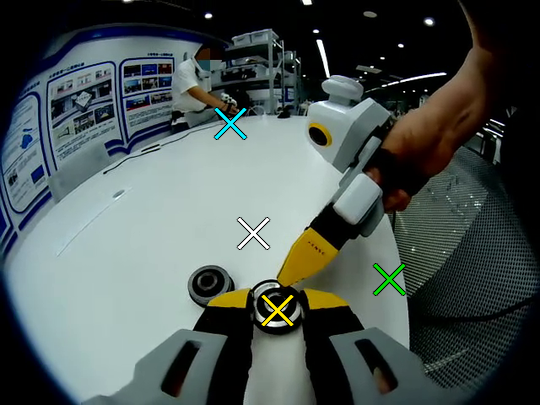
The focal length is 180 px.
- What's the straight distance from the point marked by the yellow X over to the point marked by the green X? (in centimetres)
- 12.5 cm
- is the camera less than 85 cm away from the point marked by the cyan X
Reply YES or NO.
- NO
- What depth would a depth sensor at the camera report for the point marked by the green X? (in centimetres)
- 15.4 cm
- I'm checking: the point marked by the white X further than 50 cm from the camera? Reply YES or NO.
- NO
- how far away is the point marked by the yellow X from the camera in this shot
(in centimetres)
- 12.2 cm
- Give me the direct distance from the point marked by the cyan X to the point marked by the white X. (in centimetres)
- 118.0 cm
